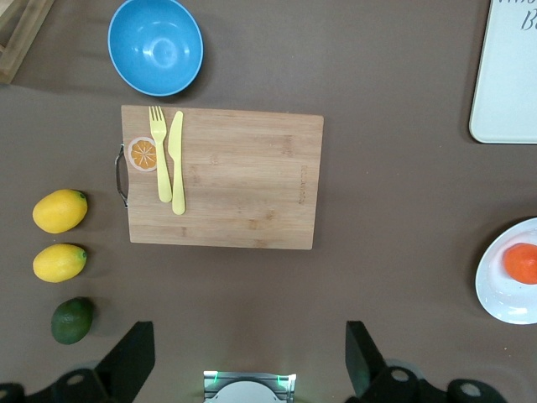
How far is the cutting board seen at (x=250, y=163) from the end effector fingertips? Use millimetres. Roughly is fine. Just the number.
414

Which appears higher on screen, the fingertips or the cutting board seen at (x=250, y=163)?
the cutting board seen at (x=250, y=163)

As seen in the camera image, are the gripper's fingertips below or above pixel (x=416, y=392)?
above

